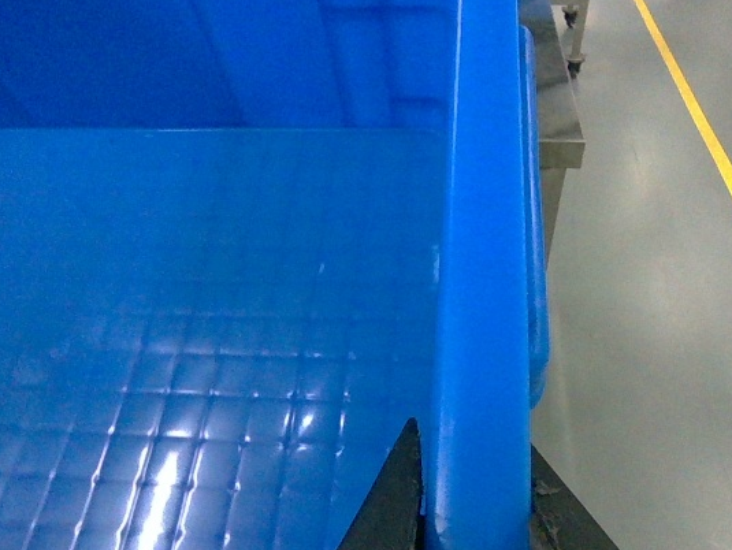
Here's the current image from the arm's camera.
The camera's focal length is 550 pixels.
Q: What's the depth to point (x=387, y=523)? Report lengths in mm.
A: That's 69mm.
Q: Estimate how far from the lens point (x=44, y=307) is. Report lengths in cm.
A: 30.2cm.
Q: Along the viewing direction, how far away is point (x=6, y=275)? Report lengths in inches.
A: That's 12.4in.
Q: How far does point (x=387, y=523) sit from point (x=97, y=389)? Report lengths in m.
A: That's roughly 0.245m.
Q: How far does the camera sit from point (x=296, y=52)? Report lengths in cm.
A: The depth is 28.8cm.
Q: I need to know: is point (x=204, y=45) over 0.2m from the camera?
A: Yes
